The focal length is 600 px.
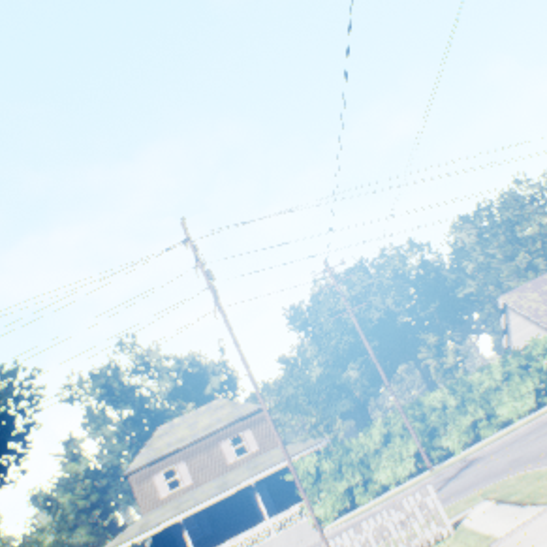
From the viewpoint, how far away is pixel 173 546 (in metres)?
41.6

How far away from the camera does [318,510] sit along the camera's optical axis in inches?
1187

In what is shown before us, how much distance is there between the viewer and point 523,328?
47.9 metres

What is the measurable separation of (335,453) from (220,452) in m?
14.7

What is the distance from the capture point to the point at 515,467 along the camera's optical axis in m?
19.5

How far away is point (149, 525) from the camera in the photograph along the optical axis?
39.6 m

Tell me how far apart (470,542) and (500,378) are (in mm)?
19966

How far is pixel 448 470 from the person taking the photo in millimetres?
27299

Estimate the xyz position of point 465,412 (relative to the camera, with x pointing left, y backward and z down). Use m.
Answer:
(-10.39, -31.50, 7.45)

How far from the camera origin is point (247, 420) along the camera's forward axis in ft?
144

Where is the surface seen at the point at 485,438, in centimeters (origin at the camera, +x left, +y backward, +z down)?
(-1127, -3083, 868)

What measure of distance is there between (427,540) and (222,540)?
2920 cm

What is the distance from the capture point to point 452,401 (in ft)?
102

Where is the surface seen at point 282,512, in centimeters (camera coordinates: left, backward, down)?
(-86, -3968, 1557)

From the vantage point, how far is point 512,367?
106 ft
